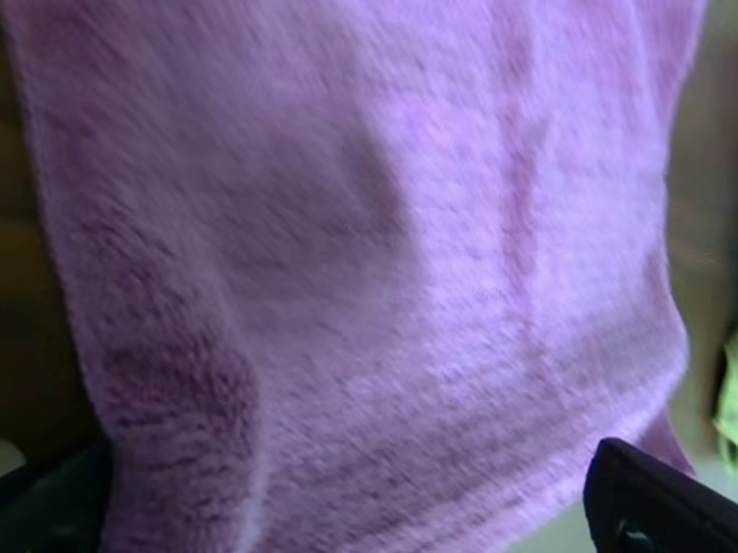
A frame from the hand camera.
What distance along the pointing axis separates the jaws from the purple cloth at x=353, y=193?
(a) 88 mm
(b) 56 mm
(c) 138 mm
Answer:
(b)
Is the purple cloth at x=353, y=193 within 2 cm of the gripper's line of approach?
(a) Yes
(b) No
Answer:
(b)
